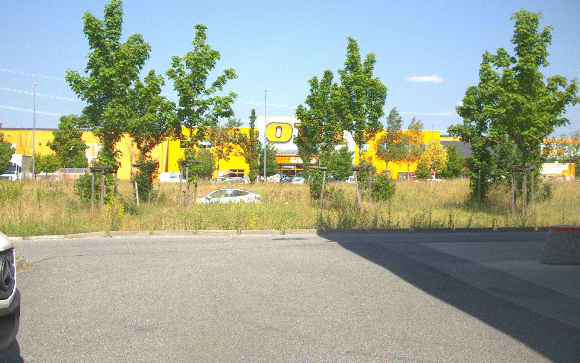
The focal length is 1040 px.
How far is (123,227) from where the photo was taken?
2626 centimetres

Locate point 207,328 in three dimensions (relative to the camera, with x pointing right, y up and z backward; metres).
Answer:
(-0.79, -1.46, -10.10)

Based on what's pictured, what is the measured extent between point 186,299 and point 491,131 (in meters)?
28.7

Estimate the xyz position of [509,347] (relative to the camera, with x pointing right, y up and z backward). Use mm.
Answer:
(1961, -1486, -9154)

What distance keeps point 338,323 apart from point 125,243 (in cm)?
1381

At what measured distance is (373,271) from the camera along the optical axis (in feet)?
52.5

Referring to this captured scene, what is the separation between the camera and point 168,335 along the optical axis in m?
9.59

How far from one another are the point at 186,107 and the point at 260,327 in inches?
981

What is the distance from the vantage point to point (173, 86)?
30477mm

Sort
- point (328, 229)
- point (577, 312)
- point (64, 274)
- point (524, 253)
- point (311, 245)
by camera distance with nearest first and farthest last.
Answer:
point (577, 312) → point (64, 274) → point (524, 253) → point (311, 245) → point (328, 229)

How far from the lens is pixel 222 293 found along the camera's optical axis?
13.2 meters

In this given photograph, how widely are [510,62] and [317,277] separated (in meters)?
18.7

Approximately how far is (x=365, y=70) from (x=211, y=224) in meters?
8.68

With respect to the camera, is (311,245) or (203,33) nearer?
(311,245)

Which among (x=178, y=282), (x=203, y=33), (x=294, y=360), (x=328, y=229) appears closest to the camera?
(x=294, y=360)

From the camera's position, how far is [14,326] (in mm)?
7322

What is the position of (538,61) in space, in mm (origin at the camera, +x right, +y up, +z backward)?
(7565, 3479, -31275)

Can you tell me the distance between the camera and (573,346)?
907cm

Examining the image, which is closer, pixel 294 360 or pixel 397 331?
pixel 294 360

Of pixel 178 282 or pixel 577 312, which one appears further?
pixel 178 282

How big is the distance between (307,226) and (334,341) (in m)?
17.9

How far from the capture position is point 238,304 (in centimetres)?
1214

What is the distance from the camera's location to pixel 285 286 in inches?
549
